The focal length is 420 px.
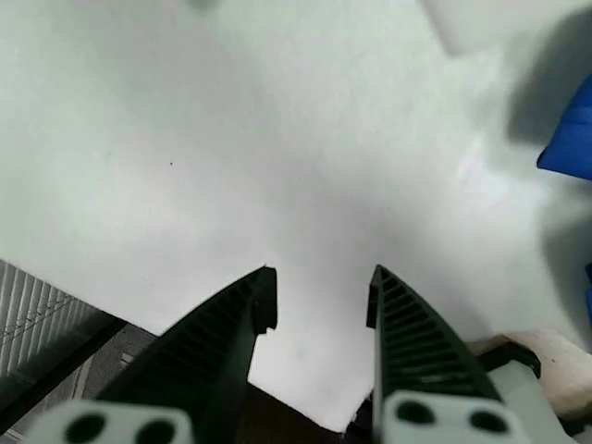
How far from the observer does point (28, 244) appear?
0.22 meters

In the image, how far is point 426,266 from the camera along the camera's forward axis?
0.613ft

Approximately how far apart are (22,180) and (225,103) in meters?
0.12

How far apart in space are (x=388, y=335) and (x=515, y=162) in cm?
10.9

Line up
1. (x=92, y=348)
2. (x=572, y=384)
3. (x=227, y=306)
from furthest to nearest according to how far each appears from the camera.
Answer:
(x=92, y=348)
(x=572, y=384)
(x=227, y=306)

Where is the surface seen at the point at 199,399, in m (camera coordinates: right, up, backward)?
(-0.019, -0.035, -0.083)

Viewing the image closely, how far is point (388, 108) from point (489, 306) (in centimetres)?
9.8

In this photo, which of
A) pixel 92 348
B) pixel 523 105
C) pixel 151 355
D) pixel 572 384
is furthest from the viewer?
pixel 92 348

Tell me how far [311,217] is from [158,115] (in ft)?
0.27

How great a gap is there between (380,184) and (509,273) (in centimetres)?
6.8

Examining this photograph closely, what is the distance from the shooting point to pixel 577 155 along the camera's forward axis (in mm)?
140

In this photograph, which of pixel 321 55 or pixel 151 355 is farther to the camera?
pixel 321 55

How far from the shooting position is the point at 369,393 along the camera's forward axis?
208mm

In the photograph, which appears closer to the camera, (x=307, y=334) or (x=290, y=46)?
(x=290, y=46)

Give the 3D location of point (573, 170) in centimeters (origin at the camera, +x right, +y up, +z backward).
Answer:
(9.5, 1.8, -14.3)

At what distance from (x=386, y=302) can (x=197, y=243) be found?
116mm

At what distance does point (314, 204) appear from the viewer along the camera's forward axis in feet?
0.62

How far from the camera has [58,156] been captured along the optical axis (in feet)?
0.67

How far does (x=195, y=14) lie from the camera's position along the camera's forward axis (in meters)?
0.17

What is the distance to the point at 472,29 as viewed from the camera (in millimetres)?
159

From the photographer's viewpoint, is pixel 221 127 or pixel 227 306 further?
pixel 221 127

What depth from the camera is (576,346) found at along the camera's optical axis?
18.7cm

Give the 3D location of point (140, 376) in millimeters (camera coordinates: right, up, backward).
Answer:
(-33, -32, -88)
